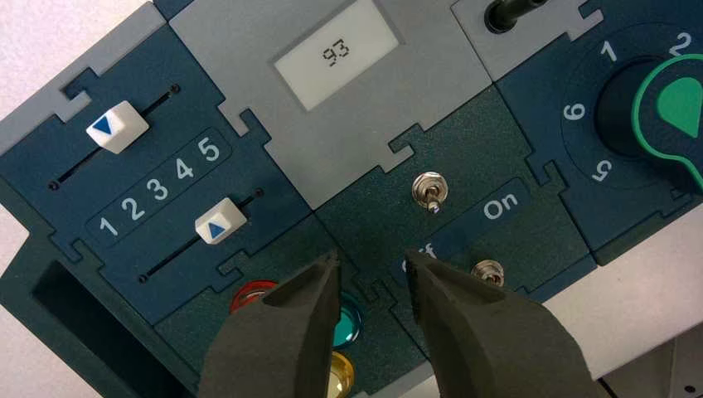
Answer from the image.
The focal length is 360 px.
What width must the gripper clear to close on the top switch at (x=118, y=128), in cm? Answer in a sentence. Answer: The true width of the top switch at (x=118, y=128) is 1.9 centimetres.
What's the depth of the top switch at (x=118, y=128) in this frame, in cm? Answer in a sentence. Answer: The top switch at (x=118, y=128) appears at a camera distance of 13.6 centimetres.
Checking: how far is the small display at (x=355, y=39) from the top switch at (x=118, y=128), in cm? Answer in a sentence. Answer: The segment joining the small display at (x=355, y=39) and the top switch at (x=118, y=128) has a length of 10.0 centimetres.
